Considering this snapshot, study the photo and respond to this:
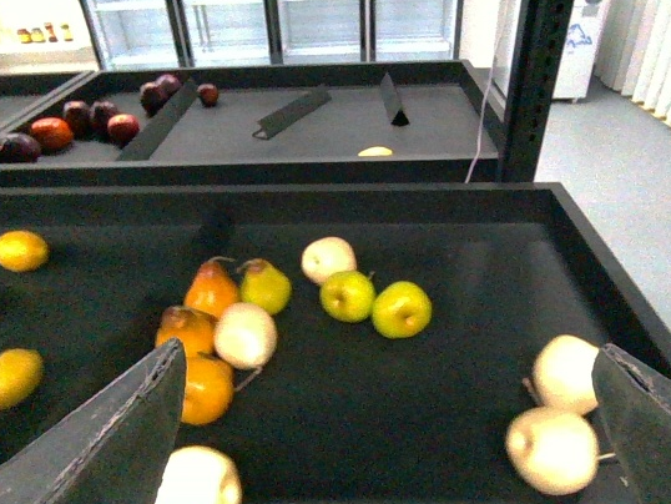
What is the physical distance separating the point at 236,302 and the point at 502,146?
542mm

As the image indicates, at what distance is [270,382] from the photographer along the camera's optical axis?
608 millimetres

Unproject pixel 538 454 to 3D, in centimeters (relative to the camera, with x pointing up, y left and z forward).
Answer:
(-18.5, -18.5, 44.7)

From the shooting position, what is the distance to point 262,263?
0.733 m

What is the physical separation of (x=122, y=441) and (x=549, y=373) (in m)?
0.542

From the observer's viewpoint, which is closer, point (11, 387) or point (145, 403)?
point (145, 403)

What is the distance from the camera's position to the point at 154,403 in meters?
0.085

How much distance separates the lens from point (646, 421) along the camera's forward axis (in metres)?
0.082

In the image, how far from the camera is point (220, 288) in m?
0.680

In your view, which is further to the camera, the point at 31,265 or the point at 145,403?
the point at 31,265

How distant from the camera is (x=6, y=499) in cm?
6.2

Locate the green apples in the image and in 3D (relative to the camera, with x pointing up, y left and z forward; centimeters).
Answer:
(348, 296), at (-6.0, -1.8, 67.2)

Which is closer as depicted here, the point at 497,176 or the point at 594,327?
the point at 594,327

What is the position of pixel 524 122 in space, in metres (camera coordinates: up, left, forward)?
(0.220, -0.323, 0.835)

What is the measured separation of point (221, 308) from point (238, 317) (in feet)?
0.169

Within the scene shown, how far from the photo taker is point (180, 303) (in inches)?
29.15

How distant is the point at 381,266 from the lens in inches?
31.63
